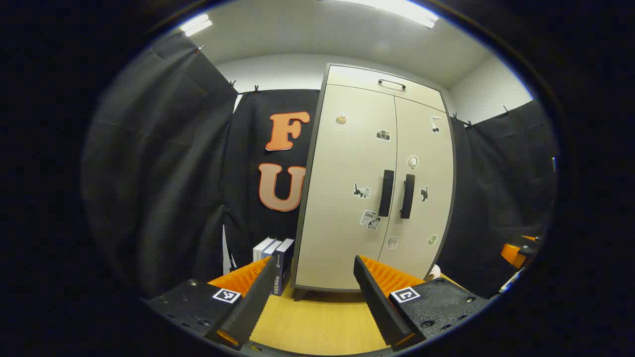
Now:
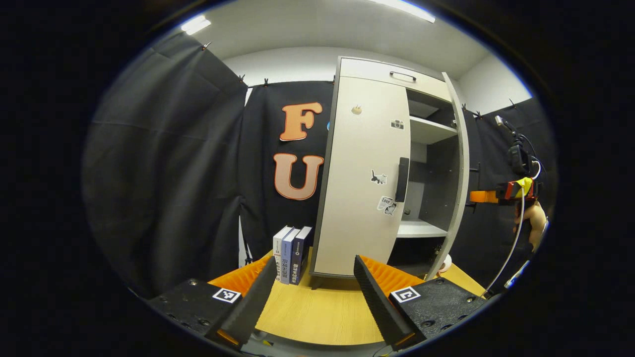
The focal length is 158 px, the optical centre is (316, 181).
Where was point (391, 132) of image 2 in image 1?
[376, 143]
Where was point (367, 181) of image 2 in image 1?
[350, 195]
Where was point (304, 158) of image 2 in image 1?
[289, 169]
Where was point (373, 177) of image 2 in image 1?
[356, 191]
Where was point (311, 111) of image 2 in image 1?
[298, 121]
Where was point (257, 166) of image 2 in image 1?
[242, 175]
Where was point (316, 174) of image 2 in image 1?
[301, 186]
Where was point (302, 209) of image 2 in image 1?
[283, 222]
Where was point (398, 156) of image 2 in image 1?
[383, 168]
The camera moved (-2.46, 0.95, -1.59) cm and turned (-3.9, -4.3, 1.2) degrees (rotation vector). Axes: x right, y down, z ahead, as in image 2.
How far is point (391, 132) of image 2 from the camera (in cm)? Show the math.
In image 1: (376, 143)
Lens distortion: too large to triangulate
Estimated depth ≈ 47.1 cm
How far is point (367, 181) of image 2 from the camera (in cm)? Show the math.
In image 1: (350, 195)
Lens distortion: small
With the camera's turn undone = (350, 195) rotated by (3.9, 4.3, -1.2) degrees = (363, 184)
Parallax in x = 363 − 367 = -4 px, too small to triangulate
Estimated depth ≈ 48.8 cm
